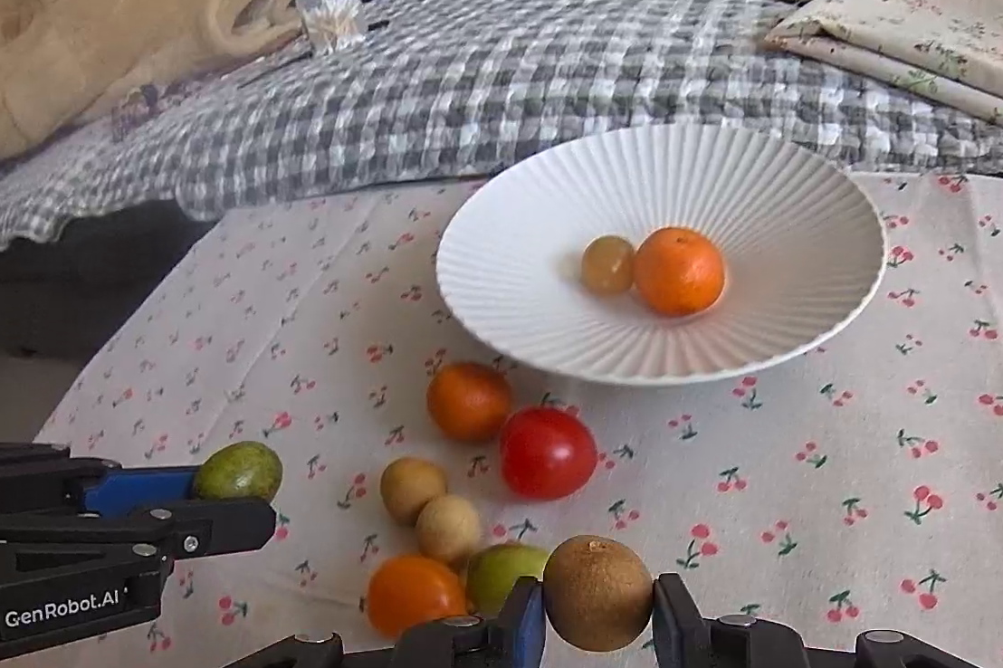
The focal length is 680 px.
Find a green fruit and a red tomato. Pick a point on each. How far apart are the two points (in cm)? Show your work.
Green fruit: at (239, 472), depth ≈ 20.9 cm
Red tomato: at (546, 451), depth ≈ 25.6 cm
Difference across the image ≈ 10.4 cm
Depth difference = 25.6 - 20.9 = 4.7 cm
Total distance = sqrt(difference across the image^2 + depth difference^2) = sqrt(10.4^2 + 4.7^2) = 11.4 cm
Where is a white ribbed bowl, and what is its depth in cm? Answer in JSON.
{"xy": [797, 234], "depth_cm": 32.2}
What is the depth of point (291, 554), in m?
0.273
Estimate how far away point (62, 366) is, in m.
1.064
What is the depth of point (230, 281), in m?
0.445
